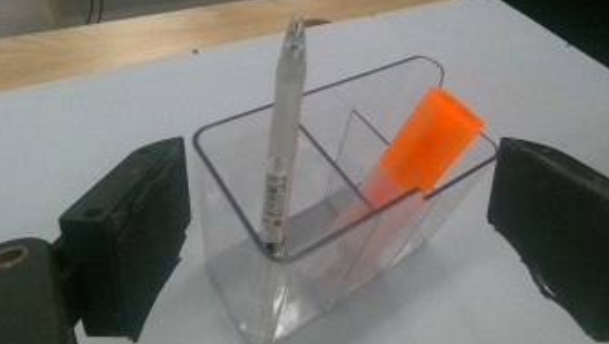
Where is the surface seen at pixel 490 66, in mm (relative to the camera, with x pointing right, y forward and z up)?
(189, 396, 108)

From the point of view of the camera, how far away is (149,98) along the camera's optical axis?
0.292 m

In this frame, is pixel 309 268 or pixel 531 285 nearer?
pixel 309 268

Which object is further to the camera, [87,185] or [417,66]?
[87,185]

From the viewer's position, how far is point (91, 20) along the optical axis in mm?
1480

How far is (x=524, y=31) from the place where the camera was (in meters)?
0.453

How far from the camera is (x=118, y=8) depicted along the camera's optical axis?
154.6cm

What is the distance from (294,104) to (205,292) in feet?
0.384

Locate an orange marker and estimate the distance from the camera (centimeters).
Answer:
(423, 143), 15.4 centimeters

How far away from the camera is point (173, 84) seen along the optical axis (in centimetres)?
30.5

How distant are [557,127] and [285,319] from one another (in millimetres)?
311

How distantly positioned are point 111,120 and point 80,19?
1.502 meters

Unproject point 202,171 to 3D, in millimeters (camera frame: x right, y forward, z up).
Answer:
(-37, 142, 0)

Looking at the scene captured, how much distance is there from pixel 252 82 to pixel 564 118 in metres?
0.283

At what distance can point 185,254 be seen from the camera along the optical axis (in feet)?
0.723

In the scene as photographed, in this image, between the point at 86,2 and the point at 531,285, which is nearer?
the point at 531,285

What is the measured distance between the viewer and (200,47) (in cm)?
37.5

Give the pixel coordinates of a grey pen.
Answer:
(283, 154)

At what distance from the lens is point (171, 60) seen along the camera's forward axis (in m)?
0.323
